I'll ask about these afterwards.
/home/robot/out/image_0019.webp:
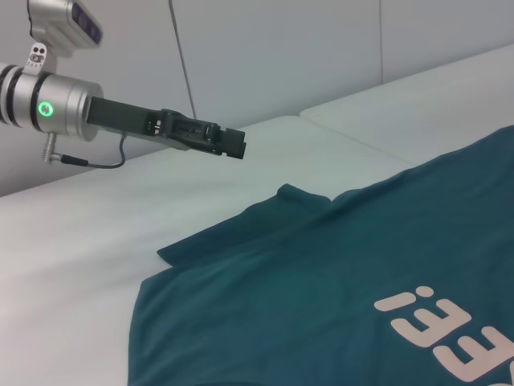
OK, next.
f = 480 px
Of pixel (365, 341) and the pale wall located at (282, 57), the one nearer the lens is pixel (365, 341).
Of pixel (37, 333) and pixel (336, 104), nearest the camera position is pixel (37, 333).
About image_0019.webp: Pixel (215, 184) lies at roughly 0.66 metres from the camera.
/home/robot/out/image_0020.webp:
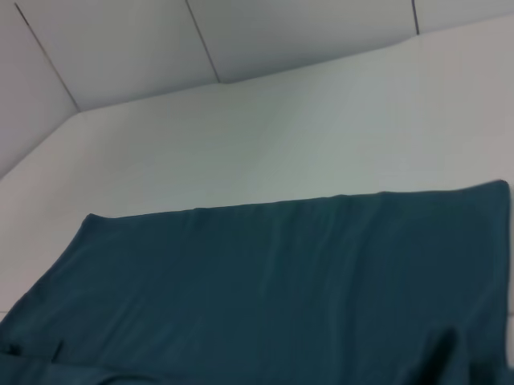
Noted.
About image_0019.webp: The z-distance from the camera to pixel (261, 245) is 0.50 metres.
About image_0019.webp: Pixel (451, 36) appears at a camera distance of 0.99 metres.
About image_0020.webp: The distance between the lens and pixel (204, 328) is 0.45 metres.
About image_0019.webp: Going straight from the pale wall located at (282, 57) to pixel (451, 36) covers 0.38 metres.
